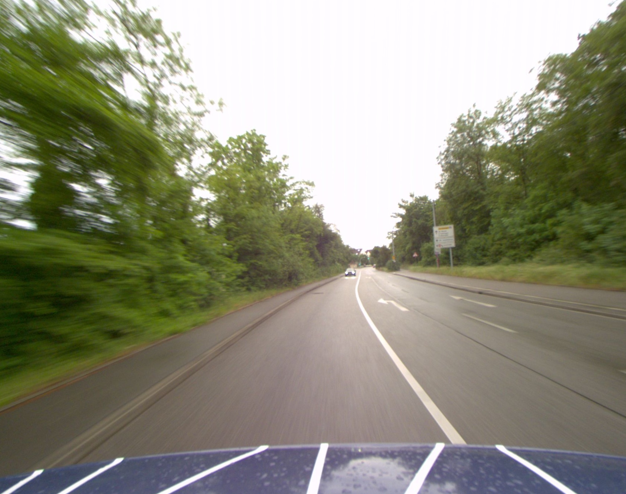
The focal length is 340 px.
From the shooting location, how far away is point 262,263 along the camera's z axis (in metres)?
20.3

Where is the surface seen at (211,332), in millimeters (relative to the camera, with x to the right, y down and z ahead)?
(-2644, 2251, 8913)

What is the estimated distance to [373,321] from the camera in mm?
10413

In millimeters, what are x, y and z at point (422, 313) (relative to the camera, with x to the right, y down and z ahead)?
(3748, 2296, 11358)

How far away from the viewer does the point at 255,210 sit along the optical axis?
75.6 ft

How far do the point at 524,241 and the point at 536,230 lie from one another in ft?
8.47

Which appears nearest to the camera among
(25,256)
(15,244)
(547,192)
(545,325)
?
(25,256)

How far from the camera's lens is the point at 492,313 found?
34.5ft

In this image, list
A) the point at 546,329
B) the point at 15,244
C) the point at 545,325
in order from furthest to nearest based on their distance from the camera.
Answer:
the point at 545,325 → the point at 546,329 → the point at 15,244

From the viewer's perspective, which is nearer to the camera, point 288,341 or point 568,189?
point 288,341

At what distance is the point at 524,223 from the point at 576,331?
20.4m

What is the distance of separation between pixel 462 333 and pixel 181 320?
755cm

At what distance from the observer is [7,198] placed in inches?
337

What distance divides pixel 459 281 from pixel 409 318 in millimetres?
15265

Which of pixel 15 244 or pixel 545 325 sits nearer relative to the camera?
pixel 15 244

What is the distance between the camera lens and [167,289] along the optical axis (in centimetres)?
1014

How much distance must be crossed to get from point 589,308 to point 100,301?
12.8m

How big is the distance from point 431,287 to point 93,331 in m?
20.1

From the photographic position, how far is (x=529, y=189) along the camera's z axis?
93.8 feet

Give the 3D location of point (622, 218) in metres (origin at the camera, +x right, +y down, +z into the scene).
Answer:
(14.42, -1.28, 15.54)

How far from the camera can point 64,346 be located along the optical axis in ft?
19.1

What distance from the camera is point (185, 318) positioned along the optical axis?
8.75 m

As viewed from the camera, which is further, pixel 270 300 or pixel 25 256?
pixel 270 300
